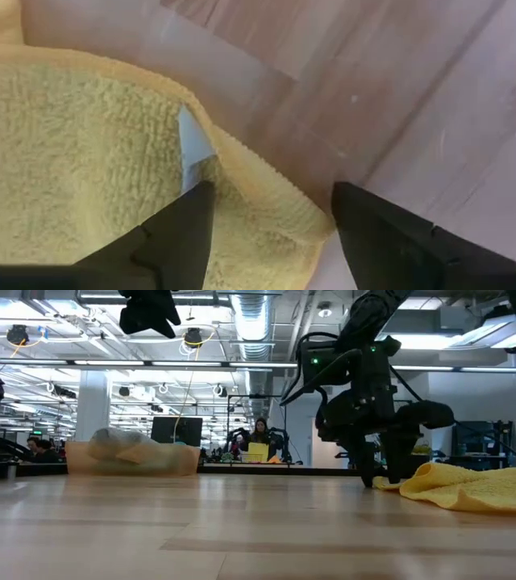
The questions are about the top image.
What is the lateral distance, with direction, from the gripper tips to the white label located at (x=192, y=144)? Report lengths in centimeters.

left 2.4 centimeters

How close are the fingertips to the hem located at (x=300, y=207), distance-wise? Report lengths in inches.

about 0.4 inches

